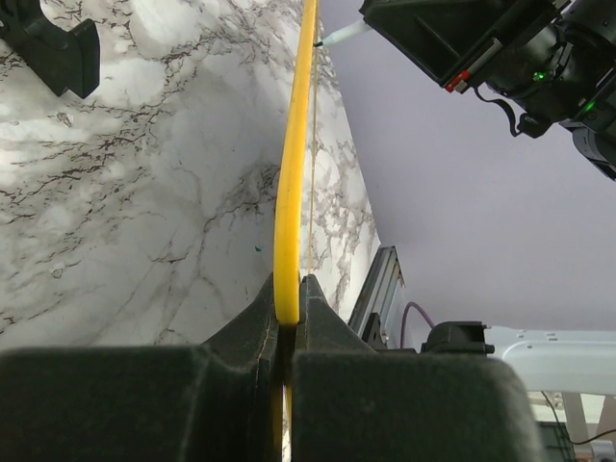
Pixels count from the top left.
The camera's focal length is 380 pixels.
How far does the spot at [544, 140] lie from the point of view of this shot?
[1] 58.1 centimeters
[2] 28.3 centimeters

[1]

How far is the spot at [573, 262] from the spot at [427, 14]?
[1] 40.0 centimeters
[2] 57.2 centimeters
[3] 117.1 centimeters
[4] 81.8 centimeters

[2]

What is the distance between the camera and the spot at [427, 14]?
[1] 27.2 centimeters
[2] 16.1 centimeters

[1]

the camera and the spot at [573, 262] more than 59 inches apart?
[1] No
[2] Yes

[1]

